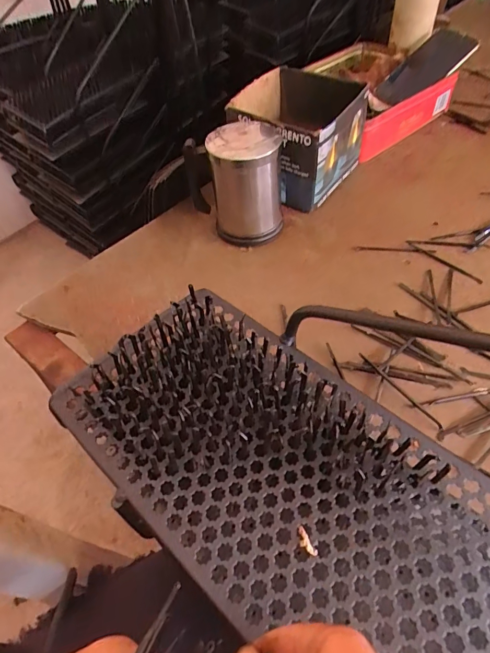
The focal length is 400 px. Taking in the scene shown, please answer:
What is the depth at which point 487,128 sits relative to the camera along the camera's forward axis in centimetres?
60.1

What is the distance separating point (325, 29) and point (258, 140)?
848 millimetres

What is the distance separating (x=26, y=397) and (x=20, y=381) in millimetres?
62

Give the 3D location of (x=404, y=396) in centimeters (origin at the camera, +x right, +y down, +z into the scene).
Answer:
(13.4, 5.9, 34.0)

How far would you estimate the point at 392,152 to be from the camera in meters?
0.589

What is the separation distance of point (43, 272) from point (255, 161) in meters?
1.349

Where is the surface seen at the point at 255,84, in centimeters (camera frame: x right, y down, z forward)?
(1.3, -31.3, 52.4)

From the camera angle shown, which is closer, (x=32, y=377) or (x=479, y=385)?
(x=479, y=385)

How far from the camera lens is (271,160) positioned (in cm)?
41.4

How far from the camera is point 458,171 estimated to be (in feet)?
1.816

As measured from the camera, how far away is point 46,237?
4.966 ft

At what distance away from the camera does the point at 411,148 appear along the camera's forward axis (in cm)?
59.3

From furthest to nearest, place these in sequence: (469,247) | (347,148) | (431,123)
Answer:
1. (431,123)
2. (347,148)
3. (469,247)

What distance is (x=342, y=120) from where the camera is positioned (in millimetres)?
451

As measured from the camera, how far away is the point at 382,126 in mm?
568

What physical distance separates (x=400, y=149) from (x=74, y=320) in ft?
4.581

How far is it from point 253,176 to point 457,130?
388mm

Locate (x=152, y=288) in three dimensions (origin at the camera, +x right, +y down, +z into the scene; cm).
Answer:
(-32.2, -13.4, 141.3)

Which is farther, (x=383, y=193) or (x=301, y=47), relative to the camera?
(x=301, y=47)

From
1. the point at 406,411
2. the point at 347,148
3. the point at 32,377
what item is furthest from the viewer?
the point at 32,377

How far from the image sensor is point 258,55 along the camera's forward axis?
1.007m

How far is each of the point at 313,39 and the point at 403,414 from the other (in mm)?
1086
